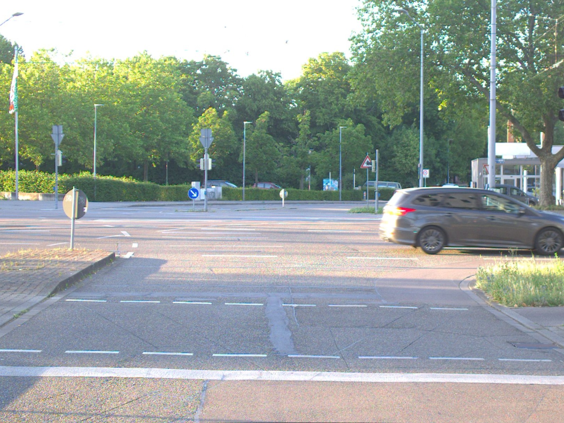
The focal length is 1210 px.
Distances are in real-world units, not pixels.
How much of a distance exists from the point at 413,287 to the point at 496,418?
10.6 m

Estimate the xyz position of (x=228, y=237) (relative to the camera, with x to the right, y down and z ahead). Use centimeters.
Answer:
(-137, 65, 3123)

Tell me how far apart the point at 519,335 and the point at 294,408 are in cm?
557

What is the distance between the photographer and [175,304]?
15920 millimetres

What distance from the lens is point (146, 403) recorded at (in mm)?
8833

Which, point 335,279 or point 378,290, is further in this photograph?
point 335,279

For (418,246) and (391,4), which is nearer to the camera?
(418,246)

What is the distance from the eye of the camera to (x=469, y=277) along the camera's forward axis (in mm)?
21258

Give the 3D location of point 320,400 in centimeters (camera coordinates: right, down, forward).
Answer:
(29, 142, 910)

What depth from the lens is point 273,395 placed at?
933cm

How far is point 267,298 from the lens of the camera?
1663cm

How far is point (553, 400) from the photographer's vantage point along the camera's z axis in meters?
9.27

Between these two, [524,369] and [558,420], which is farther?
[524,369]

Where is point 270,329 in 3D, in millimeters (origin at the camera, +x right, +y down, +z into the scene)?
(-126, 1322, 13581)

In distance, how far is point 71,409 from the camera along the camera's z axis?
8.49 m

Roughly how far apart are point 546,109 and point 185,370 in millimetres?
54754

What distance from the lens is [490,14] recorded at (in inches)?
2603

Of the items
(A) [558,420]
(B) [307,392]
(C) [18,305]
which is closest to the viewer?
(A) [558,420]

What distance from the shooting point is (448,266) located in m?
23.9

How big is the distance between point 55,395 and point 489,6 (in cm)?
5945

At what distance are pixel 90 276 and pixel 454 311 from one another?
6.06 meters

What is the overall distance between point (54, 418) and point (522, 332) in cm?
723

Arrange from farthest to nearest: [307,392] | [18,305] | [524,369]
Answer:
[18,305] > [524,369] > [307,392]
